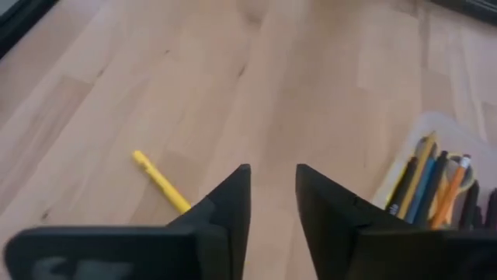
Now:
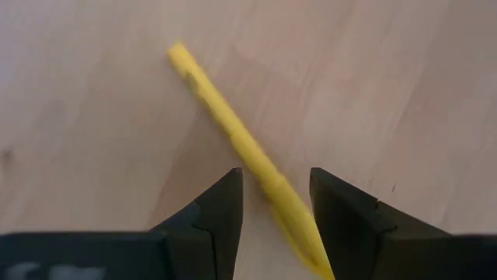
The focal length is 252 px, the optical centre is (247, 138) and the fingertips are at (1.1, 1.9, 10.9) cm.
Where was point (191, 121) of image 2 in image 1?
[143, 187]
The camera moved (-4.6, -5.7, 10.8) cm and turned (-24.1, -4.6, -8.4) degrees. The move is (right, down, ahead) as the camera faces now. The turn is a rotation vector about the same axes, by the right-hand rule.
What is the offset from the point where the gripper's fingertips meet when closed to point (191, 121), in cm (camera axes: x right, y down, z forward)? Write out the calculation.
In image 1: (143, 187)
Lens distortion: small
Corrected for the turn = (143, 187) rotated by (24.1, 4.6, 8.4) degrees = (166, 65)
Parallax in y = 65 − 121 = -56 px
Pixels from centre = 65 − 138 = -73 px
Depth = (focal length × move down − pixels from centre × move ahead) / parallax = (252 × (-5.7) − (-73) × 10.8) / (-56) = (-1436.4 − (-788.4)) / (-56) = -648 / (-56) = 11.6 cm
Right of the camera = (x − centre x) × depth / focal length = (191 − 247) × 11.6 / 252 = -2.6 cm
Down from the camera = (y − centre y) × depth / focal length = (121 − 138) × 11.6 / 252 = -0.8 cm
From the fingertips = (right, down, depth) − fingertips = (-2.6, -0.8, 11.6) − (1.1, 1.9, 10.9) = (-3.7, -2.7, 0.7) cm
Would closing now pinch that exact spot? no
